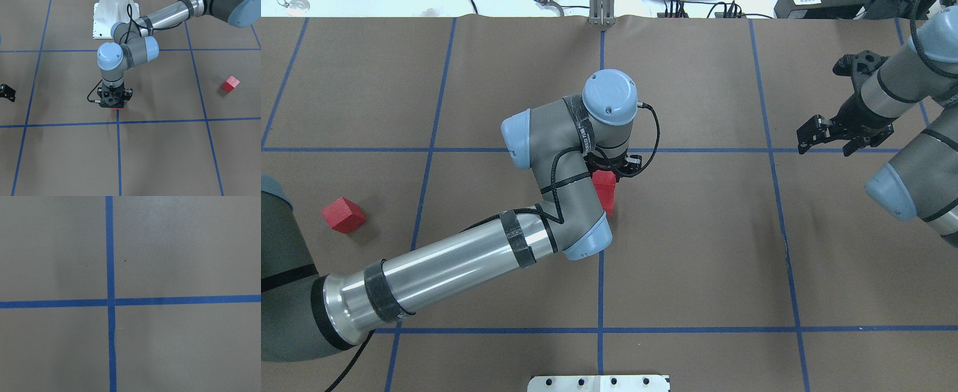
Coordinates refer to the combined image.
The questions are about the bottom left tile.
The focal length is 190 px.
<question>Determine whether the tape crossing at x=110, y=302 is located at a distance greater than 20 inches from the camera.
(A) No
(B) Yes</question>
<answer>A</answer>
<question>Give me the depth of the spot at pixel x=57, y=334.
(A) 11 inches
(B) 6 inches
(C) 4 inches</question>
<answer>A</answer>
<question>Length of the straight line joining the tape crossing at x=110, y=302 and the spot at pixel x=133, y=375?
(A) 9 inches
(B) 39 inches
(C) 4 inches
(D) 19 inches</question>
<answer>C</answer>
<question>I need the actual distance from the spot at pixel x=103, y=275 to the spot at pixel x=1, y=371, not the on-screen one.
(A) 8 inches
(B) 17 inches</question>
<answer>A</answer>
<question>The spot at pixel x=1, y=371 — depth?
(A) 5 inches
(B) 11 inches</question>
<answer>B</answer>
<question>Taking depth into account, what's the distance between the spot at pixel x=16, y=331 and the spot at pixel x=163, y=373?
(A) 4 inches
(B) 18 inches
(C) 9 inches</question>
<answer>C</answer>
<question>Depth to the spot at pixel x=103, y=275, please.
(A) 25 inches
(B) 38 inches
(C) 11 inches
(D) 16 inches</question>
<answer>C</answer>
